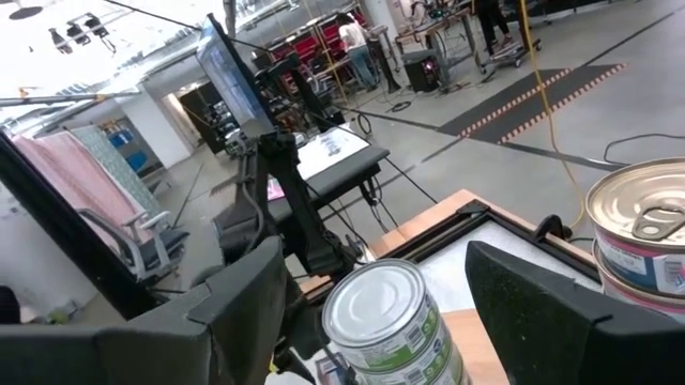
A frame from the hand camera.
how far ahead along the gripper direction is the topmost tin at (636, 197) 0.102 m.
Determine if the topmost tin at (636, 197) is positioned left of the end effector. Nope.
